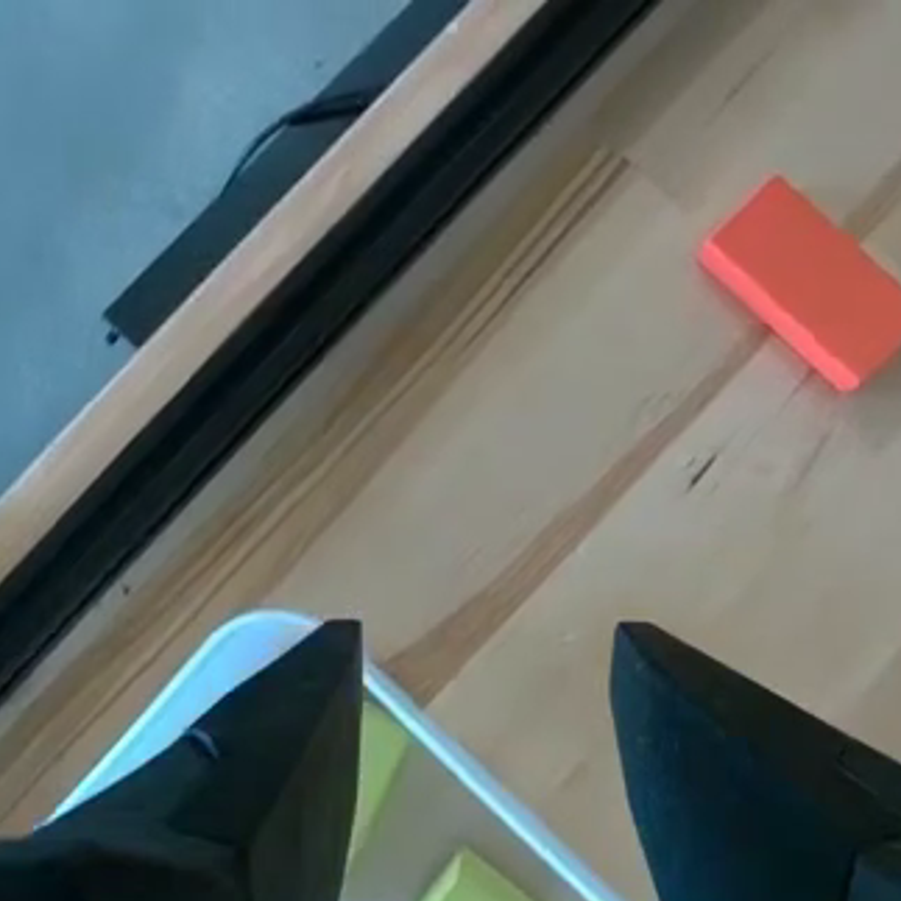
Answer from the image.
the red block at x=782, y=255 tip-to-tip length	6.0 cm
